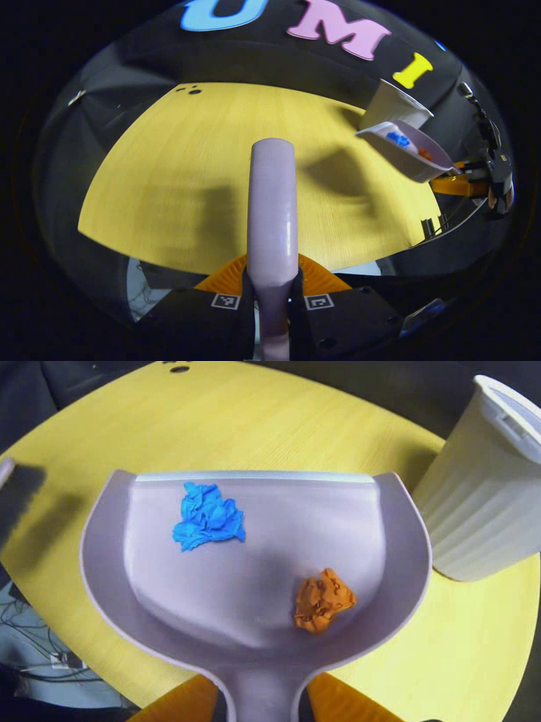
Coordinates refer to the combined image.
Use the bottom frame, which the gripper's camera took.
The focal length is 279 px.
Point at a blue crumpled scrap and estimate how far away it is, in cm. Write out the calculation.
Pixel: (207, 517)
Edges: (180, 516), (243, 516)
Size in the image = 243 - 180 = 63 px
True size: about 4.4 cm
Distance = focal length * true size / size in the image = 279 * 4.4 / 63 = 19.5 cm
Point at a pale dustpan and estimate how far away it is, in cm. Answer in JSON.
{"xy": [260, 574], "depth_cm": 17.5}
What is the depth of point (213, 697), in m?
0.096
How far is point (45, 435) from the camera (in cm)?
37.3
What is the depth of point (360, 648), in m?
0.121
